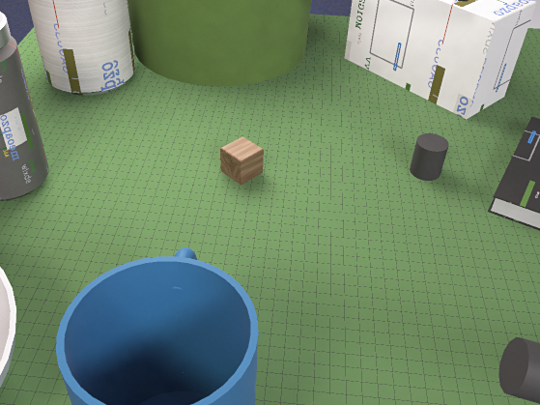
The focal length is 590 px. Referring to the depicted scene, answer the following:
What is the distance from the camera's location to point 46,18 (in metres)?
0.521

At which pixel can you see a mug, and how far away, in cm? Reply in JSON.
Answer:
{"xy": [161, 358], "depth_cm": 30.8}

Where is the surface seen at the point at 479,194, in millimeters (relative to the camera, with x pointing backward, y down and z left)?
(-482, -6, -169)

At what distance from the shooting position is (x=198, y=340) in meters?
0.298

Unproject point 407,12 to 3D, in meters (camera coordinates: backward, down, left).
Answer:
(-0.565, -0.180, -0.130)

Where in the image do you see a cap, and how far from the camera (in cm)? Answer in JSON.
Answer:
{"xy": [429, 157], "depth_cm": 47.8}

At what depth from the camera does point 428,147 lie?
47.7 centimetres

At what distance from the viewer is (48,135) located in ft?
1.708

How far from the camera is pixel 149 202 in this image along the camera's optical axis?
458 millimetres

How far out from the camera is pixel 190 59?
22.81 inches

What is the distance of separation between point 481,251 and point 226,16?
30.7 cm

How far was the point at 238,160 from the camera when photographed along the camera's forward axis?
18.31 inches

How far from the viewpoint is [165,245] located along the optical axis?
42.4 cm

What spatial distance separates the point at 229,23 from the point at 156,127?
0.119 m
